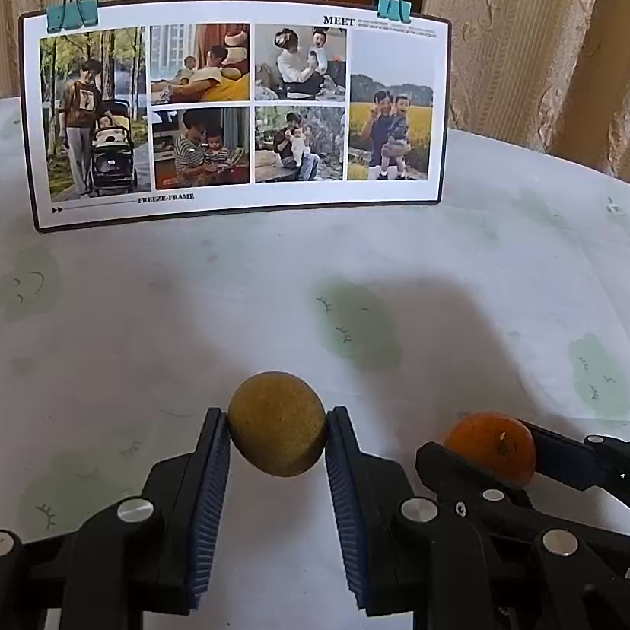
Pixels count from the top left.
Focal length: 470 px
[request] Which would the camera see as farther away: the propped photo booklet or the small brown-yellow fruit near <275, 416>?
[reply] The propped photo booklet.
[request] Tell me the width of the small brown-yellow fruit near <275, 416> in the real world. [inches]
[reply] 0.9 inches.
[request] Distance from the small brown-yellow fruit near <275, 416> to the propped photo booklet near <173, 106>, in inches?
[reply] 8.8 inches.
